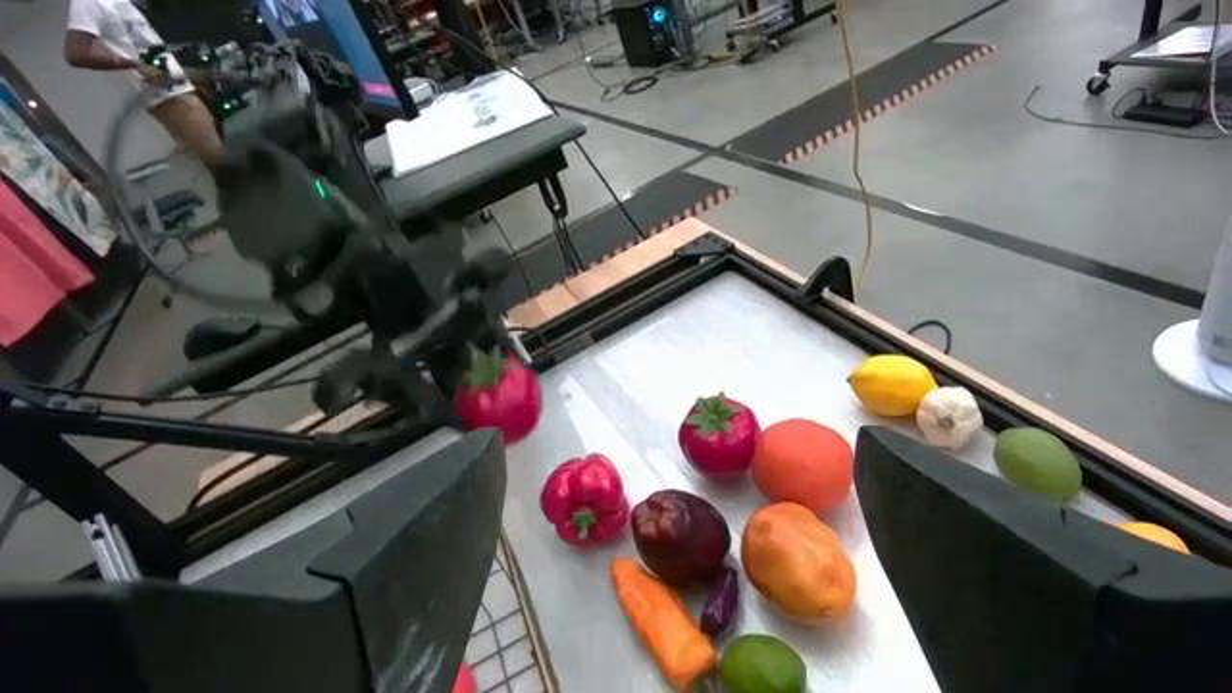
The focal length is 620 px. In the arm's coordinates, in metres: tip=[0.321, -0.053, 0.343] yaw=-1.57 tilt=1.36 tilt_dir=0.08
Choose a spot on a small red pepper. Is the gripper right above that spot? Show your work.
Small red pepper: pixel (584, 495)
Spot straight below the gripper: below the image
Gap right in the image ≈ -0.140 m
Gap up in the image ≈ 0.284 m
Image right, in the arm's axes = (cos(yaw), sin(yaw)) = (cos(-1.57), sin(-1.57)) = (0.001, -1.000)
Image up, in the arm's axes = (-sin(yaw), cos(yaw)) = (1.000, 0.001)
Move = gap right · image right + gap up · image up = -0.140 · (0.001, -1.000) + 0.284 · (1.000, 0.001) = (0.284, 0.140) m
Goal = tip + move = (0.321, -0.053) + (0.284, 0.140) = (0.605, 0.087) m
Distance to move = √(0.284² + 0.140²) = 0.317 m
Lined up (within 0.02 m)? 0.317 ≥ 0.02, so no
